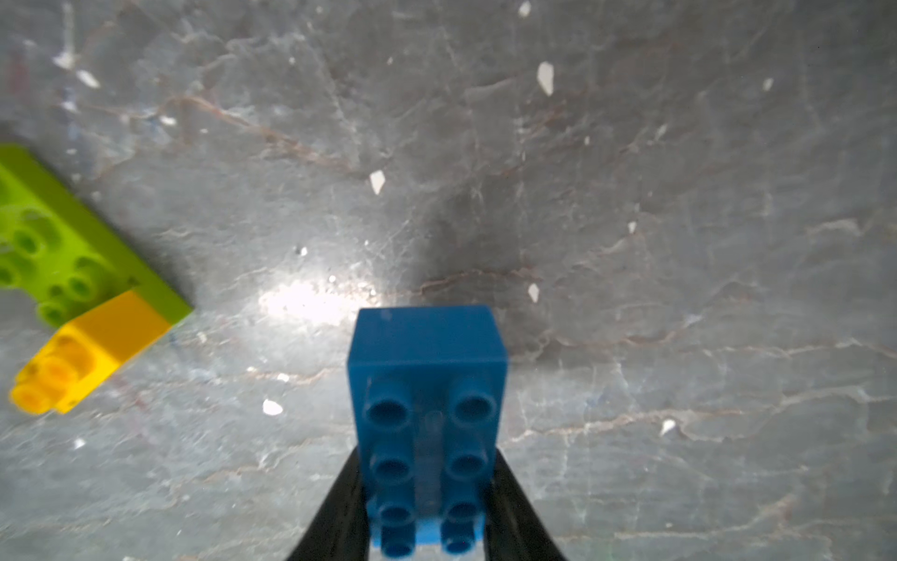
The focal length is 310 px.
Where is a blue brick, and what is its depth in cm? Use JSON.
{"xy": [428, 357], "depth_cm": 6.1}
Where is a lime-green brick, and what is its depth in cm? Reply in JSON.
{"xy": [67, 260], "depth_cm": 9.5}
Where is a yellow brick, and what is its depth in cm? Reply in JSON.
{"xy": [107, 335], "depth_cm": 8.8}
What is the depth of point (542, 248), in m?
0.097
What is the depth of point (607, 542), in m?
0.155
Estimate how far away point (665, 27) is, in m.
0.074
